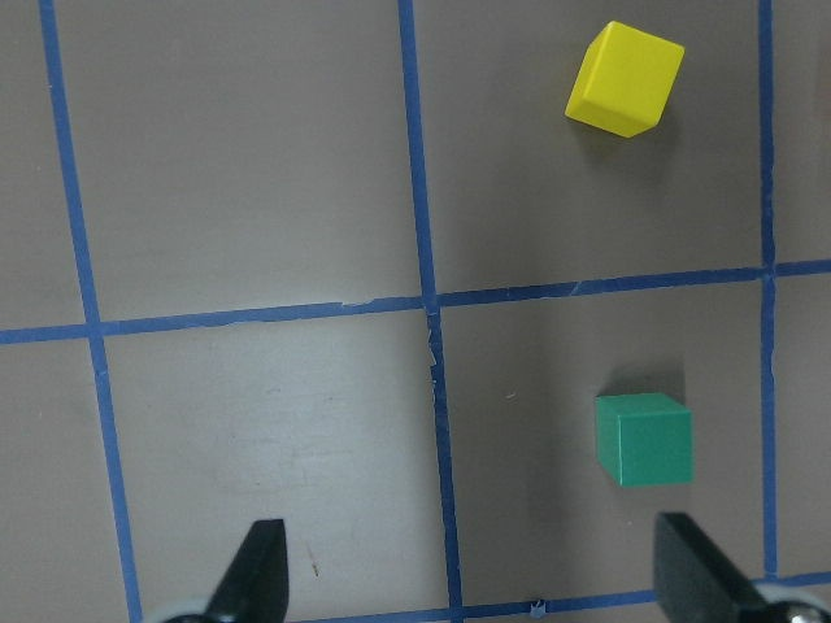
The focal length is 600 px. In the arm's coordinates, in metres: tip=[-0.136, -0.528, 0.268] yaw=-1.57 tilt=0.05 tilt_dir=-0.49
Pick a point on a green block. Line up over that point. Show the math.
Green block: pixel (644, 428)
Spot straight below the gripper: (430, 366)
Gap right in the picture: about 0.136 m
Gap up in the picture: about -0.036 m
Picture right, in the arm's axes = (cos(yaw), sin(yaw)) = (cos(-1.57), sin(-1.57)) = (0.001, -1.000)
Picture up, in the arm's axes = (-sin(yaw), cos(yaw)) = (1.000, 0.001)
Move = gap right * picture right + gap up * picture up = 0.136 * (0.001, -1.000) + (-0.036) * (1.000, 0.001) = (-0.036, -0.136) m
Target = tip + move = (-0.136, -0.528) + (-0.036, -0.136) = (-0.172, -0.664) m
Length of the move = sqrt((-0.036)^2 + (-0.136)^2) = 0.141 m
Already lined up (within 0.02 m)? 0.141 >= 0.02, so no
